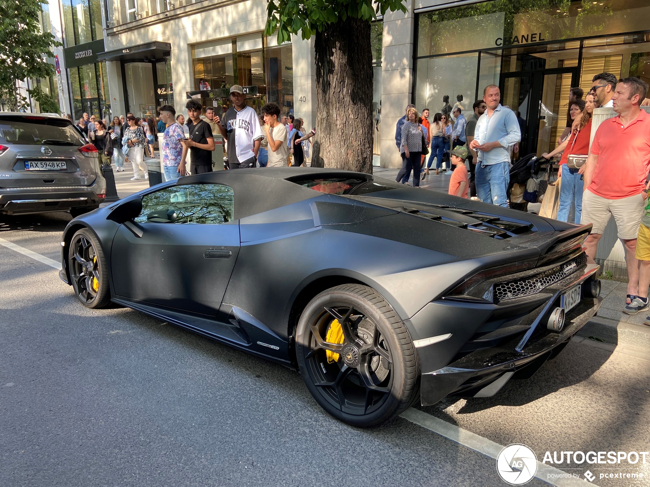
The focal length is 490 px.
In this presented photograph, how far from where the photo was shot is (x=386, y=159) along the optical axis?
50.7 feet

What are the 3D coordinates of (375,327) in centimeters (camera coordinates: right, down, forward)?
(26, 43, 253)

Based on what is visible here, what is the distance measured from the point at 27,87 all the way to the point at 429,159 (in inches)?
1450

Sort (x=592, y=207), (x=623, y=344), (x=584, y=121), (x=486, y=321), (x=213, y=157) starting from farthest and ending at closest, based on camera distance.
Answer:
(x=213, y=157) → (x=584, y=121) → (x=592, y=207) → (x=623, y=344) → (x=486, y=321)

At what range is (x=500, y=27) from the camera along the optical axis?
12555mm

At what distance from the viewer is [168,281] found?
138 inches

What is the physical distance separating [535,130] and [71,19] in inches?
1202

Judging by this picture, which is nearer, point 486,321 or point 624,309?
point 486,321

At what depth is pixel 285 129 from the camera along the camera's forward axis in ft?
25.6

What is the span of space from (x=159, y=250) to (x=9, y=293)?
7.94 ft

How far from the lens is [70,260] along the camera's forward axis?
4.58 metres

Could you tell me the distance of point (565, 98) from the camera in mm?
11945

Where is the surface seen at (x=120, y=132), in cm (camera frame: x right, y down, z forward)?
(-715, -389, 1720)

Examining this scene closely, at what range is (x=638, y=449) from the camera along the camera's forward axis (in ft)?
8.07

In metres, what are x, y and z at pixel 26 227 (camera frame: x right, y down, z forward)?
(-5.08, -0.27, 8.38)

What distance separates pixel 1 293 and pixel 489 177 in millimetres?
5607

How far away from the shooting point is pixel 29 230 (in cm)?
812

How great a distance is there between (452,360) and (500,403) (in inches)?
33.0

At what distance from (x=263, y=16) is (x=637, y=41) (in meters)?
12.1

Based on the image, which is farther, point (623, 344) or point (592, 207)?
point (592, 207)

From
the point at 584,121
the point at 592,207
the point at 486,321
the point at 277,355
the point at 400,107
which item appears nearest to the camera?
the point at 486,321

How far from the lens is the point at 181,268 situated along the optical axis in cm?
338

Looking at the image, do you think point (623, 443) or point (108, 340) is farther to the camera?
point (108, 340)
